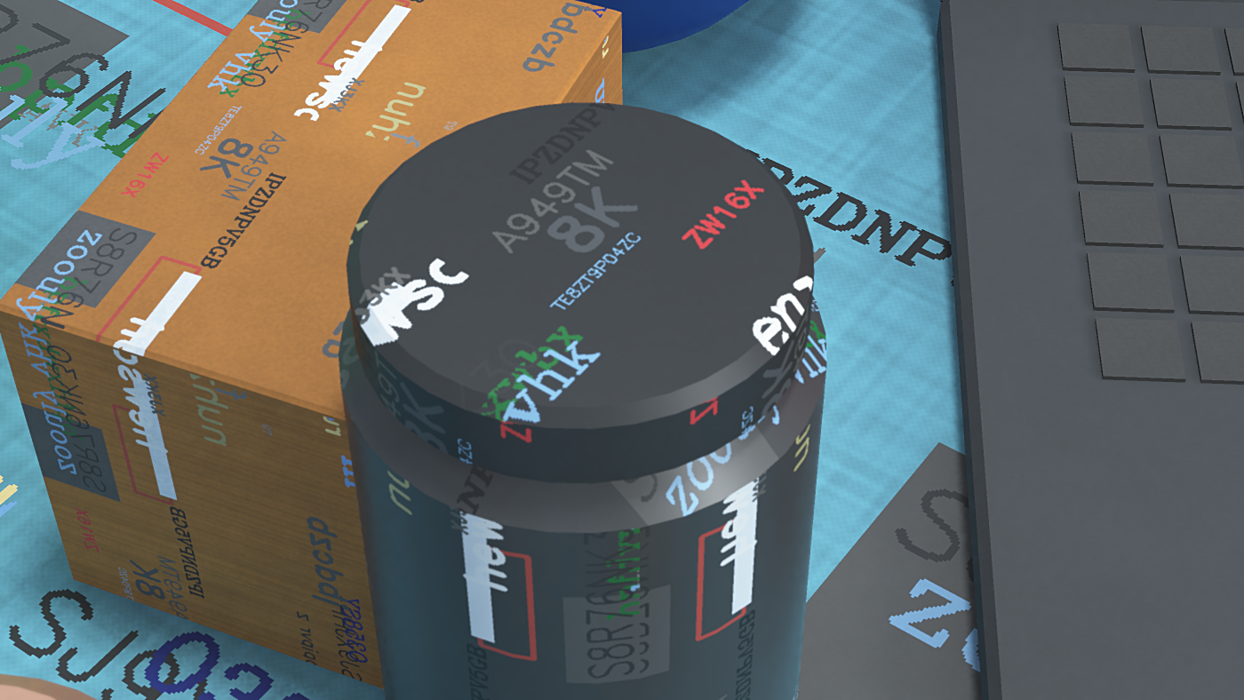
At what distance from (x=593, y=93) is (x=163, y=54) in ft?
0.50

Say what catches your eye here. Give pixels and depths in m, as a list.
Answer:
- jar (585,412): 0.291 m

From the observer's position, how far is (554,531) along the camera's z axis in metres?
0.30

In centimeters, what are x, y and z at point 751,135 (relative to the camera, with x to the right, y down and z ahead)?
(2.9, -4.9, 50.5)

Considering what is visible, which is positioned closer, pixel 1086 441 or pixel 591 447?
pixel 591 447

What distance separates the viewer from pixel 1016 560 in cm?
40.5

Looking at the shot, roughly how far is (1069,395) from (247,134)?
16.5cm

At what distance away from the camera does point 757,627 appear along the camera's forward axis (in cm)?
33.6

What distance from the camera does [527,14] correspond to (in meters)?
0.42

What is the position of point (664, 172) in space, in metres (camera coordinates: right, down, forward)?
(0.006, -0.026, 0.323)

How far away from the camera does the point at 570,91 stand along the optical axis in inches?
15.88

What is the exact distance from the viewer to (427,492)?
307 mm

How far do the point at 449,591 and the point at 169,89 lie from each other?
23.3 cm

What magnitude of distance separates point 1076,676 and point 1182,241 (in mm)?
115

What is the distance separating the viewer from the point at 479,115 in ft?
1.30

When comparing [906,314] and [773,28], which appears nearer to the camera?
[906,314]

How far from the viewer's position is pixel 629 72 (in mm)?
520

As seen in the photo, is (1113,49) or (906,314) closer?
(906,314)
